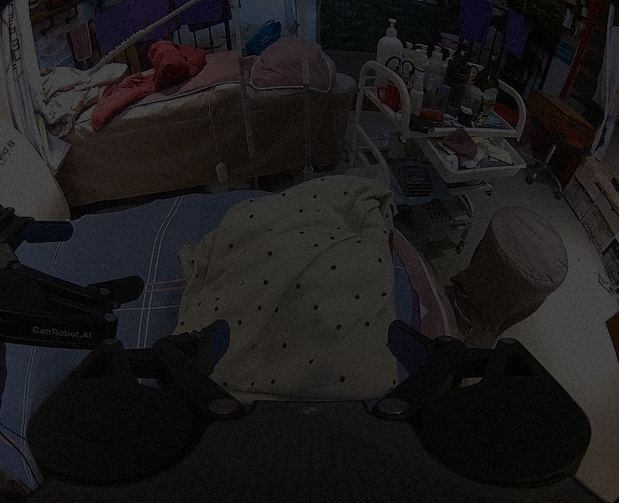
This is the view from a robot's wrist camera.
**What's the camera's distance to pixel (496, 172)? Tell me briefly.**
The estimated depth of pixel (496, 172) from the camera is 645mm.

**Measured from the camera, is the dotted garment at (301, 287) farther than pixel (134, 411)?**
Yes.

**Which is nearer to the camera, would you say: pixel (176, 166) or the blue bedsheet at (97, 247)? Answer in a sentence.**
Weighing pixel (176, 166) against the blue bedsheet at (97, 247) for camera distance, the nearer is the blue bedsheet at (97, 247).

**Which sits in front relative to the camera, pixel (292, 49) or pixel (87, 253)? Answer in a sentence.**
Between pixel (292, 49) and pixel (87, 253), the lens is nearest to pixel (87, 253).

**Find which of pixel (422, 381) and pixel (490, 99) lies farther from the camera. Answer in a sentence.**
Comparing how far pixel (422, 381) and pixel (490, 99) are from the camera, the farther is pixel (490, 99).

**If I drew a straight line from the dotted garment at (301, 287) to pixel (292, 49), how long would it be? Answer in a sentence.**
The distance from the dotted garment at (301, 287) to pixel (292, 49) is 1050mm.

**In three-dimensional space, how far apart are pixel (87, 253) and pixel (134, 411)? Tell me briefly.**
The distance of pixel (87, 253) from pixel (134, 411) is about 562mm.

